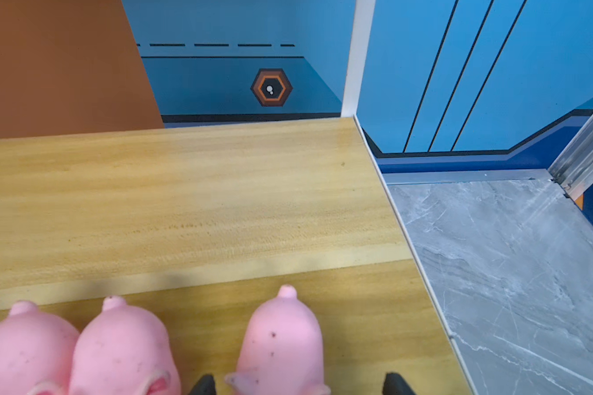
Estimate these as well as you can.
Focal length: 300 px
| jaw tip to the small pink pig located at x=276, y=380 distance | 0.01 metres |
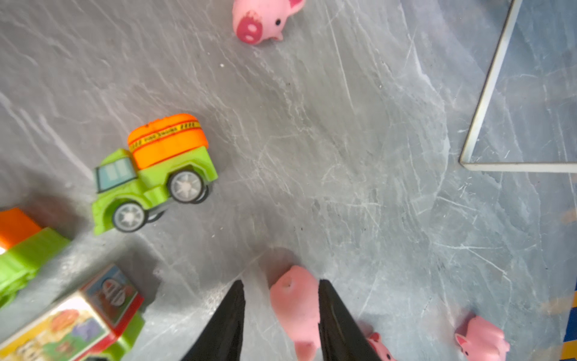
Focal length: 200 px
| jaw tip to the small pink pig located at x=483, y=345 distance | 0.23 metres |
